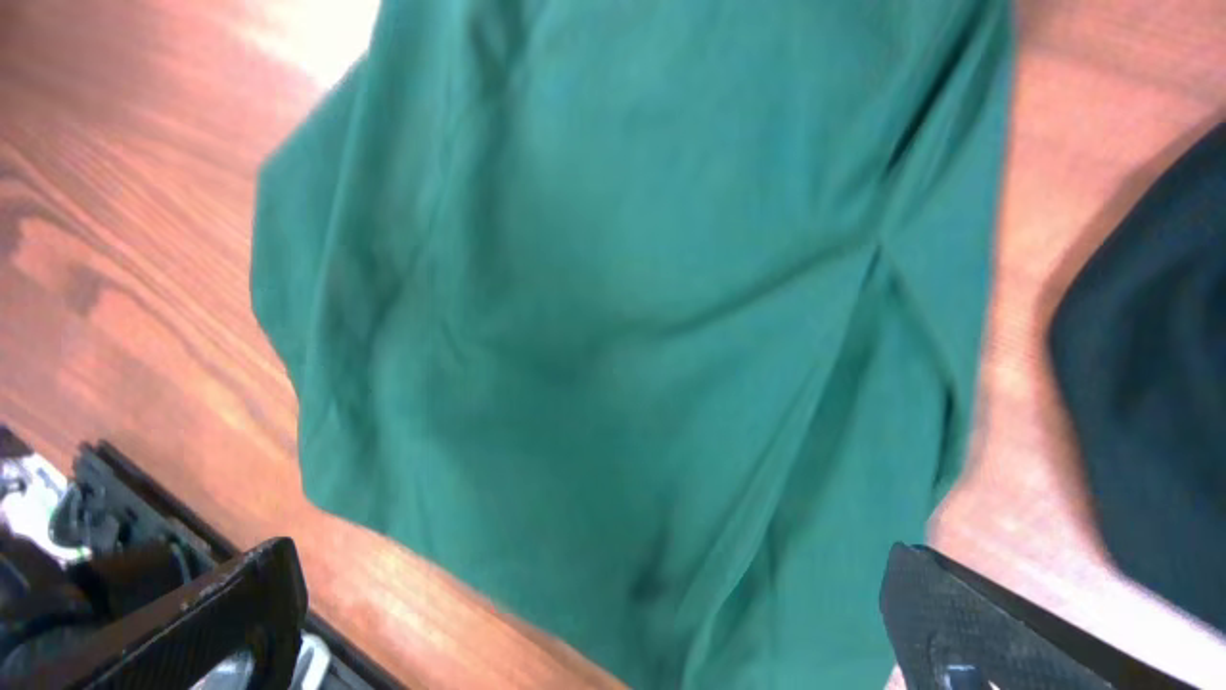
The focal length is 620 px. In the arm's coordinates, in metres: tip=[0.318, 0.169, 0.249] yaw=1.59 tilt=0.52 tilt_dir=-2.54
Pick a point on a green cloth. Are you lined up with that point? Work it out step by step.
Green cloth: at (627, 209)
Spot straight below the gripper: (751, 406)
Error right in the image ≈ -0.069 m
Error up in the image ≈ 0.110 m
Image right, in the arm's axes = (cos(yaw), sin(yaw)) = (cos(1.59), sin(1.59)) = (-0.019, 1.000)
Image up, in the arm's axes = (-sin(yaw), cos(yaw)) = (-1.000, -0.019)
Move = error right × image right + error up × image up = -0.069 × (-0.019, 1.000) + 0.110 × (-1.000, -0.019) = (-0.109, -0.071) m
New position = tip + move = (0.318, 0.169) + (-0.109, -0.071) = (0.209, 0.098) m
Length of the move = √((-0.109)² + (-0.071)²) = 0.130 m
Lined up (within 0.02 m)? 0.130 ≥ 0.02, so no
